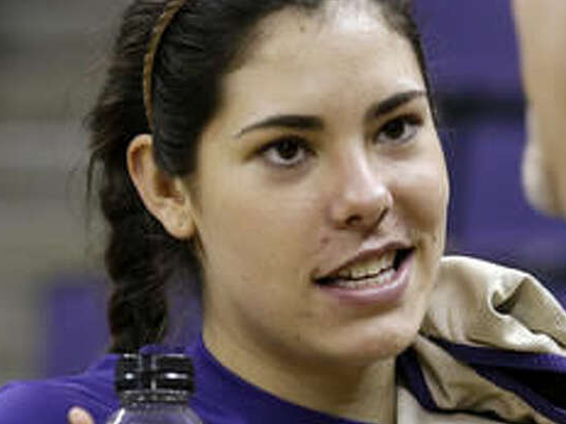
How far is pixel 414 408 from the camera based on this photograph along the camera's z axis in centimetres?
377

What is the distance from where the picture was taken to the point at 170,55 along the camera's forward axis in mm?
3818

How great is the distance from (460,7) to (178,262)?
19.4 ft

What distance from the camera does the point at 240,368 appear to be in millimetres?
3782

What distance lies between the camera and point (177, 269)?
4023mm

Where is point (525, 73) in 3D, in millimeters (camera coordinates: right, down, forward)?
(127, -72, 2200)

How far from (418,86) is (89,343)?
5.19 meters

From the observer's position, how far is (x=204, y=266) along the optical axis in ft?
12.8

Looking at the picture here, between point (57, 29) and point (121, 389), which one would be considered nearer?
point (121, 389)

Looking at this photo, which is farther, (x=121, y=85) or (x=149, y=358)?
(x=121, y=85)

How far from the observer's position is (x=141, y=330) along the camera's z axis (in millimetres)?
4054

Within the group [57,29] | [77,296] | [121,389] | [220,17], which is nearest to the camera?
[121,389]

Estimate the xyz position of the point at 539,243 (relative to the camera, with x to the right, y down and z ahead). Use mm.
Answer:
(510, 62, 8383)

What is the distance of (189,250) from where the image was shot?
3961 mm

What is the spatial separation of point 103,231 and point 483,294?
24.4 inches

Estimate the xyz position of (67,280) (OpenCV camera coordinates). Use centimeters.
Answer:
(-49, 16, 955)

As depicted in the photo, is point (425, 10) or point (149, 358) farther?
point (425, 10)

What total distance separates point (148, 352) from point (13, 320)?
7179 mm

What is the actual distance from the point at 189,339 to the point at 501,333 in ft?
1.63

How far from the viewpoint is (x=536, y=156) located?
2286 mm

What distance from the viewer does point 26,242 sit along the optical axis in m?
11.1

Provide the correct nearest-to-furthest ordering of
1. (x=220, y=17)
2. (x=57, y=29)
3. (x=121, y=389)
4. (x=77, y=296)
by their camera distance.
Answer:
(x=121, y=389) → (x=220, y=17) → (x=77, y=296) → (x=57, y=29)

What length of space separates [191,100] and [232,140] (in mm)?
110
